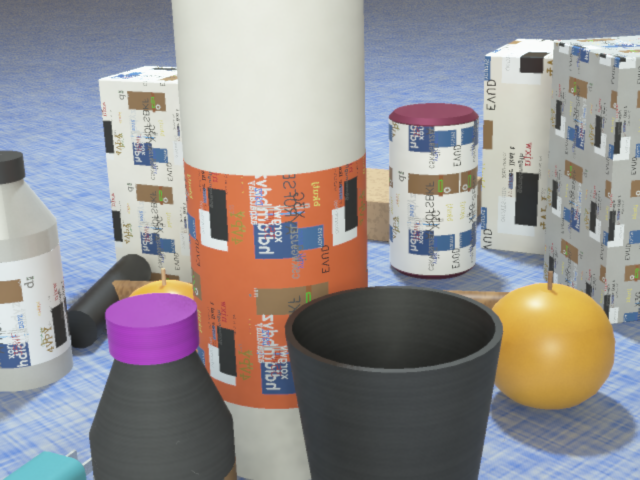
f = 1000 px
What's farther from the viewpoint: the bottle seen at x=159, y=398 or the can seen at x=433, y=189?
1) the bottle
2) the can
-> 2
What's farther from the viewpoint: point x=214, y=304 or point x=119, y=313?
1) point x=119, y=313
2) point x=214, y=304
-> 2
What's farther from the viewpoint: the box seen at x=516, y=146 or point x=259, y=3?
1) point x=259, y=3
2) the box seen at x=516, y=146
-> 2
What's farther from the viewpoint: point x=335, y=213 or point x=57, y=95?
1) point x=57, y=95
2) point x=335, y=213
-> 1
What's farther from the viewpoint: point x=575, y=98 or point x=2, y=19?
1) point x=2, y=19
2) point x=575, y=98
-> 1
